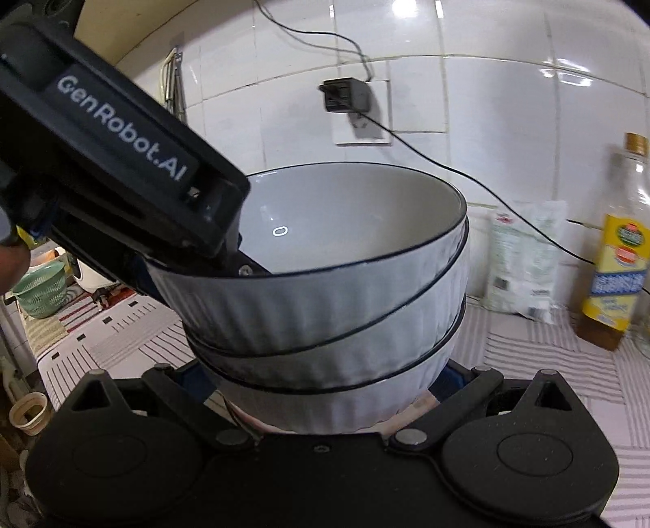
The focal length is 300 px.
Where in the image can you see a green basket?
[40, 289]

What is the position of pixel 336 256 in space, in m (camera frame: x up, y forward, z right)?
(0.012, 0.152, 0.009)

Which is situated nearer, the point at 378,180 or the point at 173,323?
the point at 378,180

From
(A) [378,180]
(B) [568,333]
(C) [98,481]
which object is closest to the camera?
(C) [98,481]

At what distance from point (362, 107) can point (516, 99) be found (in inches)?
7.95

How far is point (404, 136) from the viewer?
367mm

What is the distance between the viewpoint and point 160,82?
482 millimetres

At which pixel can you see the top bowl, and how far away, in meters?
[345, 228], 0.149 meters

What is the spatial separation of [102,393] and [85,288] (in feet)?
1.86

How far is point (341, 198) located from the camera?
0.15 m

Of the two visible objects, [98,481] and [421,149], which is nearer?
[98,481]

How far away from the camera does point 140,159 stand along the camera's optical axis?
5.0 centimetres

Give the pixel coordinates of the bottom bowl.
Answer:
[337, 411]

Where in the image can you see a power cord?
(467, 176)

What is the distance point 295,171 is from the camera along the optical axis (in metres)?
0.14

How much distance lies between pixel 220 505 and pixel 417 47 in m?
0.45

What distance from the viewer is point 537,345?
282 mm

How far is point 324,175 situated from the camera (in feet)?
0.48

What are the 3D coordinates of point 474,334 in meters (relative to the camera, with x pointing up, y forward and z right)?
(-0.064, 0.318, 0.181)

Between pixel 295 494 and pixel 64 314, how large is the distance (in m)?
0.63

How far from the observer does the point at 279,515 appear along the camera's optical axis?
3.7 centimetres
